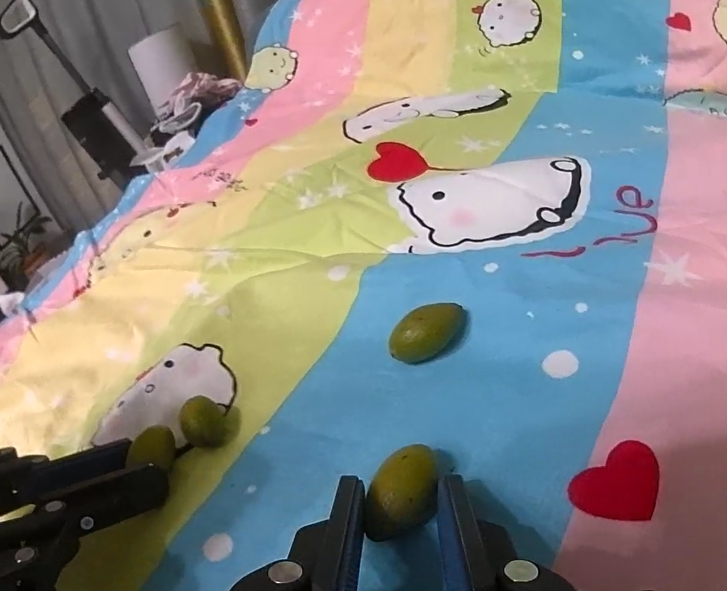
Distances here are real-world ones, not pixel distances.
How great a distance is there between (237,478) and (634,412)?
14.4 cm

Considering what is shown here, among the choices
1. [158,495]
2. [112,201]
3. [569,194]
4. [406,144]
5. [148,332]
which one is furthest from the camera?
[112,201]

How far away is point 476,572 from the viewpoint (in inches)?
2.74

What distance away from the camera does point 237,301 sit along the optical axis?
0.237 m

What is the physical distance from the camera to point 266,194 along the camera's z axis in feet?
0.983

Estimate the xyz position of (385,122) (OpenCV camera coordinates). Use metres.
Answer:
(0.019, -0.173, 0.414)

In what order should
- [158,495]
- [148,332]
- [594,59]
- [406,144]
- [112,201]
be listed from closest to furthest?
[158,495], [148,332], [406,144], [594,59], [112,201]

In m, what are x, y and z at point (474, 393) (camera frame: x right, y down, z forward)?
(0.039, 0.034, 0.150)

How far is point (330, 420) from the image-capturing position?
16.0 centimetres

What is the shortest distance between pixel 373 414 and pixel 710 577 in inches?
4.98

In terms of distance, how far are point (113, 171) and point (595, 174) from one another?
4.617 ft

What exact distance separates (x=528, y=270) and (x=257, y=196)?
201mm

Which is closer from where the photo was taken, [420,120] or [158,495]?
[158,495]

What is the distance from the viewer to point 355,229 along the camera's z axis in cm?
25.0

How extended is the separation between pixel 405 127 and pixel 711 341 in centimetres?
27.9

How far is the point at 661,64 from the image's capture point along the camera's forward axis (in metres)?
0.341

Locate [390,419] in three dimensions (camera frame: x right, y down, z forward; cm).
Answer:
(0.9, 4.4, 15.2)

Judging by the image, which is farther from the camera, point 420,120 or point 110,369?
point 420,120

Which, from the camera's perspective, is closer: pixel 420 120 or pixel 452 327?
pixel 452 327

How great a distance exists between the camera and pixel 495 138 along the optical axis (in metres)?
0.322

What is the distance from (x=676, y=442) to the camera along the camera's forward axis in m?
0.104

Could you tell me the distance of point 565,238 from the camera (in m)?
0.201

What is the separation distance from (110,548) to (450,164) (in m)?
0.307
